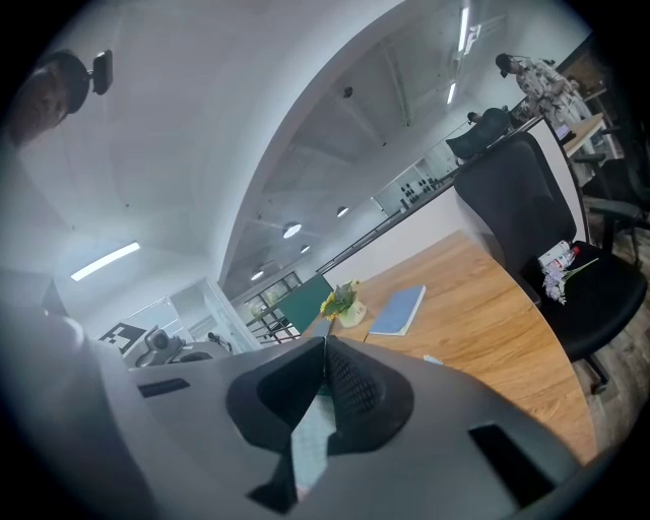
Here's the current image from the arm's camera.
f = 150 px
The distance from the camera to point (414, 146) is 4.01 meters.
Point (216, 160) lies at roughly 1.45 meters from the camera.
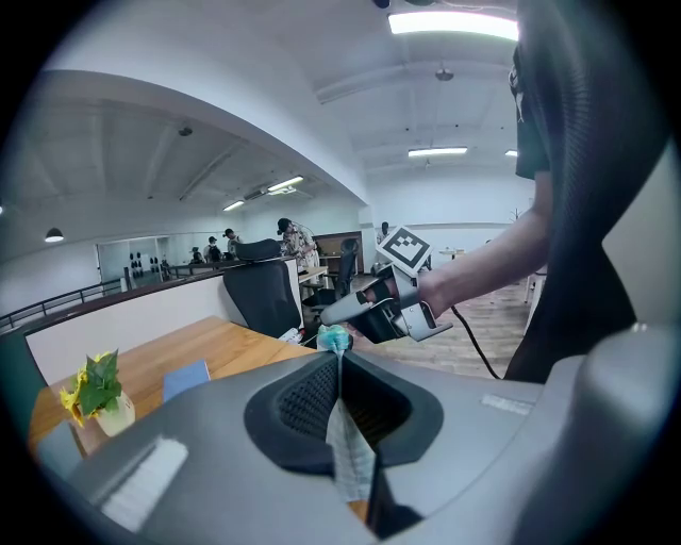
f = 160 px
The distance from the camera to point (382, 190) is 4.00 meters.
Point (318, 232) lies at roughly 4.91 meters from the camera.
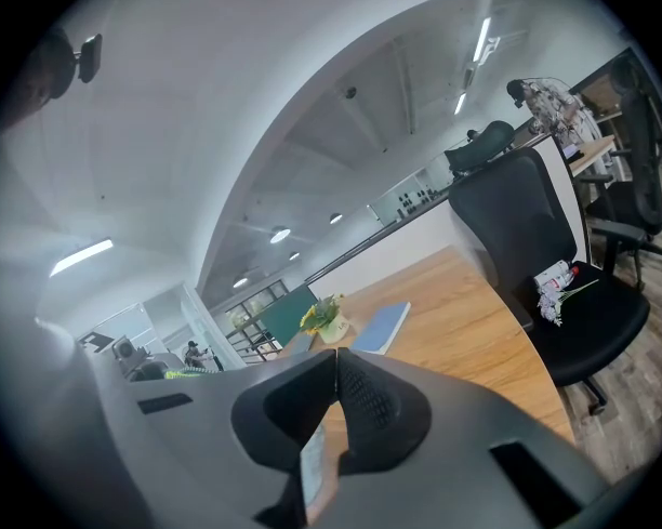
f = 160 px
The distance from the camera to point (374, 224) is 5.52 meters.
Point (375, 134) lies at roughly 3.74 meters from the camera.
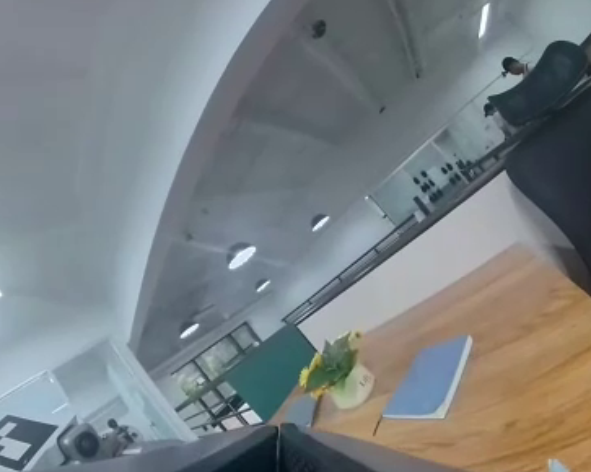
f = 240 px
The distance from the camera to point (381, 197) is 5.90 meters.
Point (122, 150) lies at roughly 1.69 meters from the camera.
